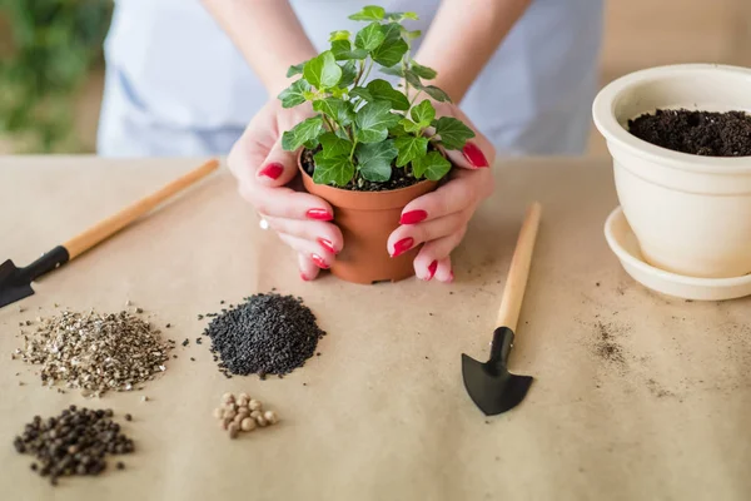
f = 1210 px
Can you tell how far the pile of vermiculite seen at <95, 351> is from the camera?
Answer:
I'd say 36.8in.
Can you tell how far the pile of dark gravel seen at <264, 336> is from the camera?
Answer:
I'd say 37.2in.
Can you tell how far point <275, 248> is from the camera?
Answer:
I'd say 41.7in.
